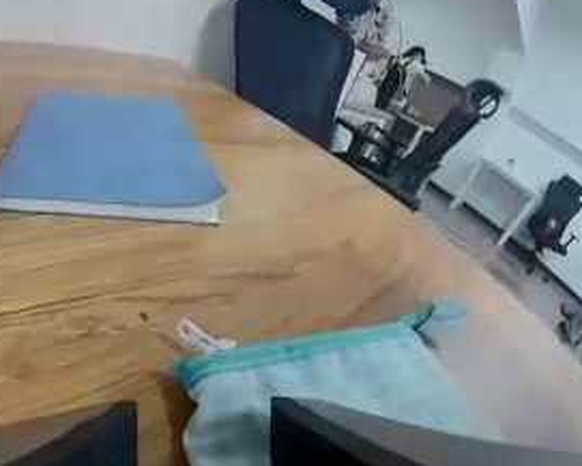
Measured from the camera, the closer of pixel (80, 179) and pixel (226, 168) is pixel (80, 179).
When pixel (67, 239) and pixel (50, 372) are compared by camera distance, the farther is pixel (67, 239).
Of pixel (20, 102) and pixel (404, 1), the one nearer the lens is pixel (20, 102).
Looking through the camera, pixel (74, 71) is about 0.365 meters away.
